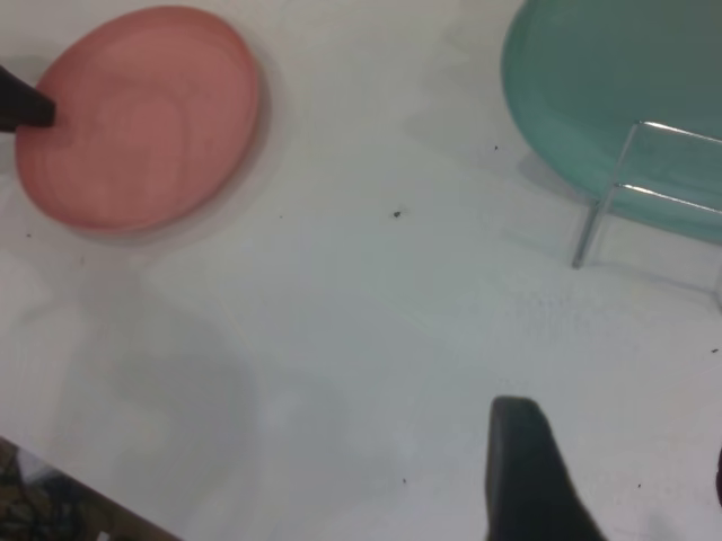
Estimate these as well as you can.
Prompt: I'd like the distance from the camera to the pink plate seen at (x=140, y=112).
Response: 0.543 m

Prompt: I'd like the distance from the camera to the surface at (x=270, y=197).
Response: 0.486 m

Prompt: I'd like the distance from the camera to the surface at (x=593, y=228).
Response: 0.417 m

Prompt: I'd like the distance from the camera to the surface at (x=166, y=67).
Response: 0.553 m

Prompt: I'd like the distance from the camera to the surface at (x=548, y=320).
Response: 0.403 m

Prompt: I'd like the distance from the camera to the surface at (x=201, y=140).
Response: 0.516 m

